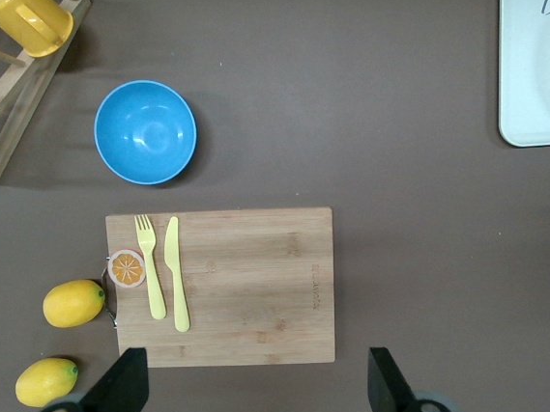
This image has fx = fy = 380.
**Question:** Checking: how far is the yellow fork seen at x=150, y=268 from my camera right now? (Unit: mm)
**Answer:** I'd estimate 547 mm.

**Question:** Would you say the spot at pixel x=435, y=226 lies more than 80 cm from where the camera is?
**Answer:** No

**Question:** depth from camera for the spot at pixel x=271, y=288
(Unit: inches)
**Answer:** The depth is 21.7 in.

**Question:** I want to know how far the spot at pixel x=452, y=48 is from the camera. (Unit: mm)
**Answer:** Maybe 526 mm.

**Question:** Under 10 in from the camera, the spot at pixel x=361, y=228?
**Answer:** No

